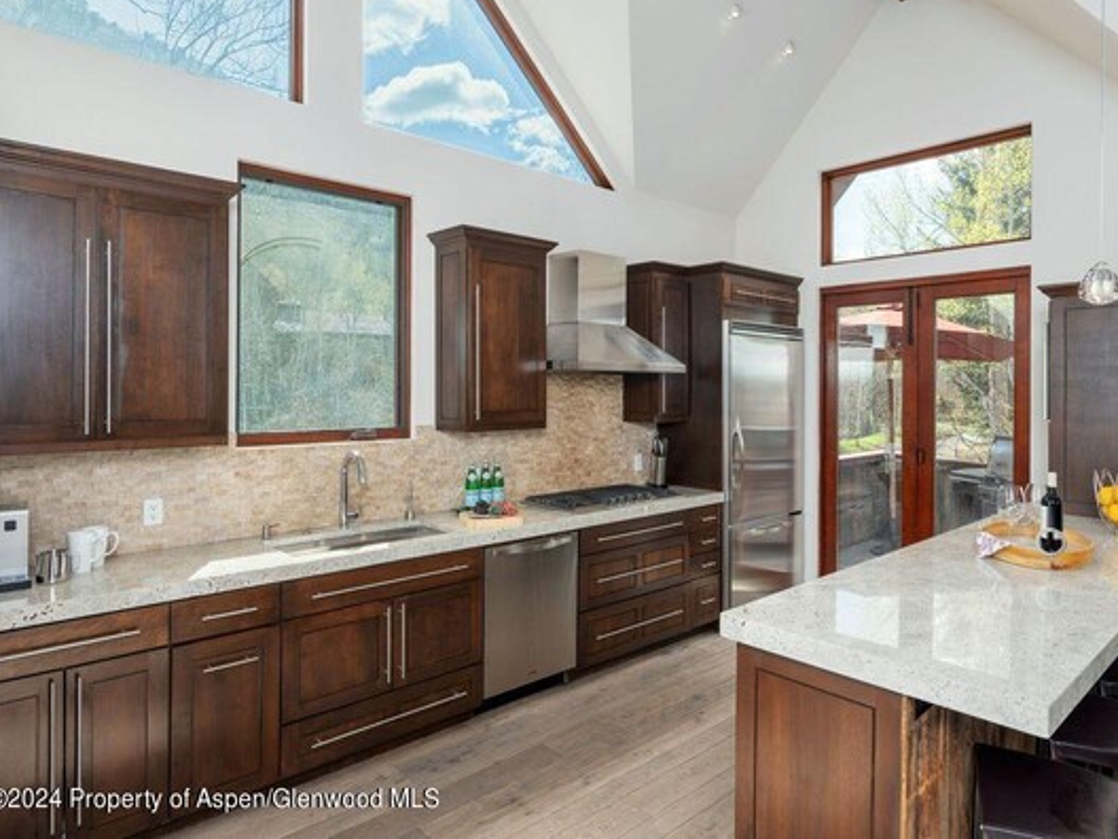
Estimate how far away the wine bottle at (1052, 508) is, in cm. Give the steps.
Opposite edges: (1051, 472), (1051, 554)
Physical size ≈ 30.8 cm
Size in the image = 554 - 472 = 82 px
Focal length ≈ 700 px
Distance = focal length * physical size / size in the image = 700 * 30.8 / 82 = 262.9 cm
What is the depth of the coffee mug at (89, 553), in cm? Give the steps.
Opposite edges: (67, 545), (118, 545)
Physical size ≈ 19.0 cm
Size in the image = 118 - 67 = 51 px
Distance = focal length * physical size / size in the image = 700 * 19.0 / 51 = 260.8 cm
